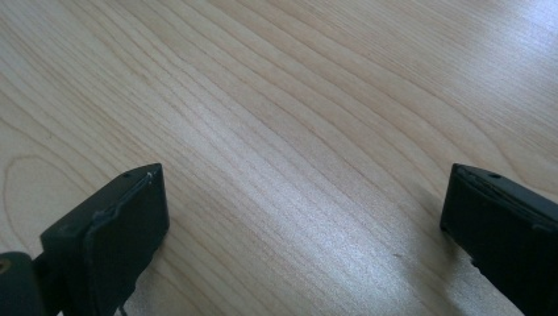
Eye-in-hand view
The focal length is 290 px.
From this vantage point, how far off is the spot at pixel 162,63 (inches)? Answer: 5.2 inches
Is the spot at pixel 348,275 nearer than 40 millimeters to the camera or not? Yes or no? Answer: No
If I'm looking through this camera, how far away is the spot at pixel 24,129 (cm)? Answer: 11.6 centimeters
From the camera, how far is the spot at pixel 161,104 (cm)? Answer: 12.1 centimeters
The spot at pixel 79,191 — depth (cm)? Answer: 10.3 centimeters
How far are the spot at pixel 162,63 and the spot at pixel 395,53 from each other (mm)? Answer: 108 millimeters
